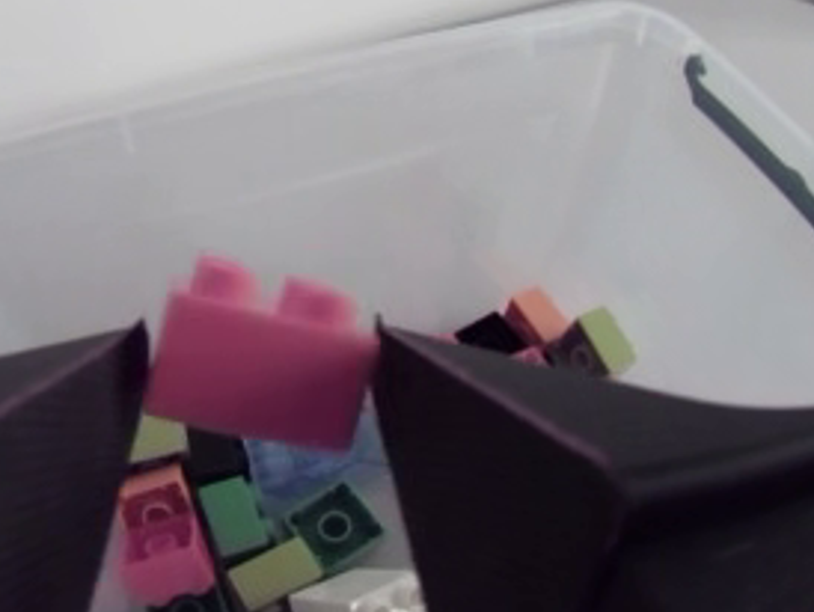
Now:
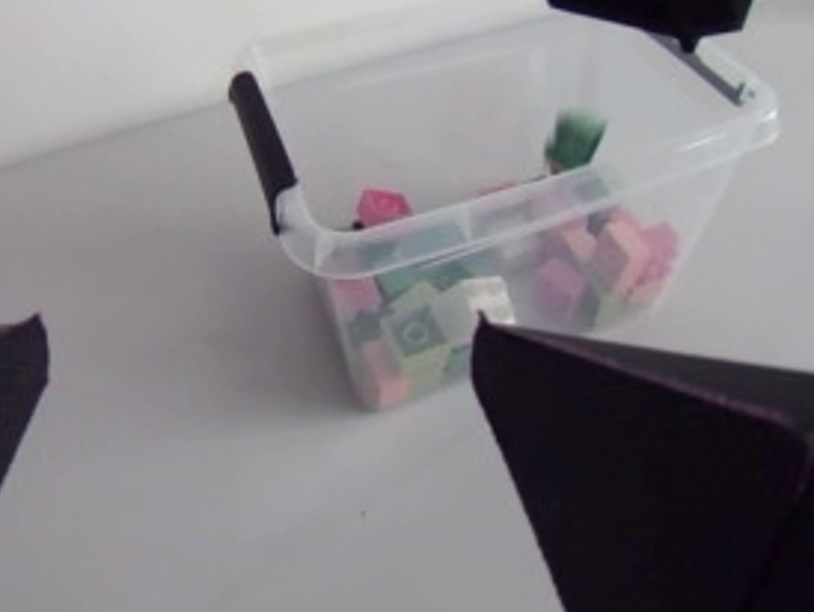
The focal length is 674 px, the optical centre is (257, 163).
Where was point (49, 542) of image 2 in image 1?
out of view
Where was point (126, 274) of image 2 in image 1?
out of view
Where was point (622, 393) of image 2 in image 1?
on the gripper
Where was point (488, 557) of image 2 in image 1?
out of view
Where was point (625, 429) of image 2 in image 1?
on the gripper
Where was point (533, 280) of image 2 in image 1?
out of view
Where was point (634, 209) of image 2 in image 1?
hidden
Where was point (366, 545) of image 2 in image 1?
out of view
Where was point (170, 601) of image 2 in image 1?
out of view
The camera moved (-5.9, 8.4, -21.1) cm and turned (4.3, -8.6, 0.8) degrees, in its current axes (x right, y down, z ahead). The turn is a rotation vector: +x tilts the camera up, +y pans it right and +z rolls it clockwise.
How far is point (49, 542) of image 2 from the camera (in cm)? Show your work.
In image 1: out of view, so can't triangulate
Depth by eye ≈ 34.9 cm
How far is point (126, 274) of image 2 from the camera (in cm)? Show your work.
In image 1: out of view, so can't triangulate
Depth by eye ≈ 52.4 cm
